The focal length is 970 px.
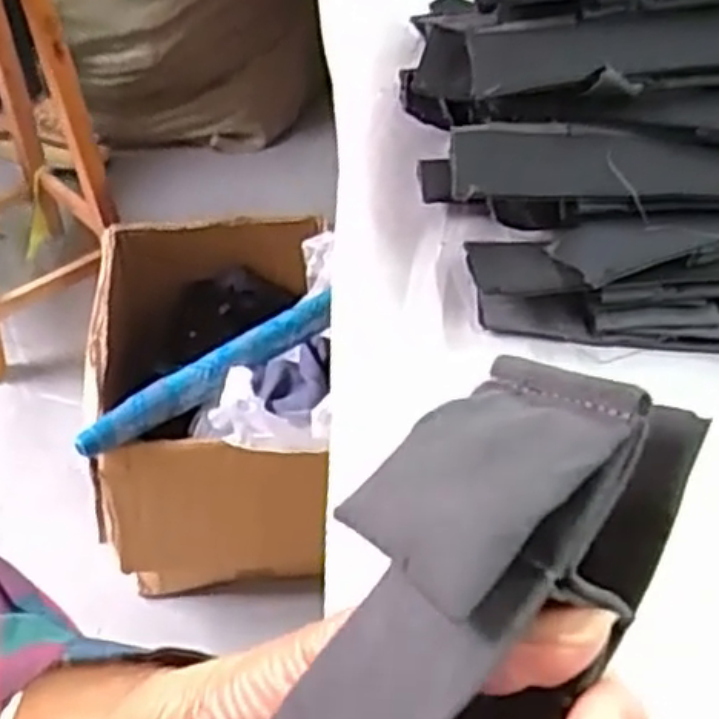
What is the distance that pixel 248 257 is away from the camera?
1344 millimetres

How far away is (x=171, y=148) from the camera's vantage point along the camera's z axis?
1.949 m

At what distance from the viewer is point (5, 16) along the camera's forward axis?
1408 mm

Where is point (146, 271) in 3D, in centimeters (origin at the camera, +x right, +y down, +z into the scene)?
(-29.8, -12.3, 135.5)

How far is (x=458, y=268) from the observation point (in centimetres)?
47.2

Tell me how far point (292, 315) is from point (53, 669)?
2.915ft

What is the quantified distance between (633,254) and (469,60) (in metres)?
0.124

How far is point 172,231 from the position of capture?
130.8cm

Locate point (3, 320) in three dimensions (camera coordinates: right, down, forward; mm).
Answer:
(-537, -59, 1455)

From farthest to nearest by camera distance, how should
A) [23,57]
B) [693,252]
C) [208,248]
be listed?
1. [23,57]
2. [208,248]
3. [693,252]

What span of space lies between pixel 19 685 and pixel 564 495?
145mm

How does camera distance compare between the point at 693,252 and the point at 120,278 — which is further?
the point at 120,278

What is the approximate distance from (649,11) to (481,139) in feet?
0.333

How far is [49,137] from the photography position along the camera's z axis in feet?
5.761

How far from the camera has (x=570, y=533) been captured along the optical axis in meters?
0.167

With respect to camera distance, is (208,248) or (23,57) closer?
(208,248)

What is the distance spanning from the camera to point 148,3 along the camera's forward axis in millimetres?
1762

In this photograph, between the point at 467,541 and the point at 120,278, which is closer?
the point at 467,541

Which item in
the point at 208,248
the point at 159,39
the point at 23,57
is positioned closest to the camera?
the point at 208,248

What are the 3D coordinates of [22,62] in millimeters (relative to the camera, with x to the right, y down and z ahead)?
(-528, -465, 1519)

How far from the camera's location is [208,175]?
1.946 m

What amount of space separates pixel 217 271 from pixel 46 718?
115.5 centimetres

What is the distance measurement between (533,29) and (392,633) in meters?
0.367
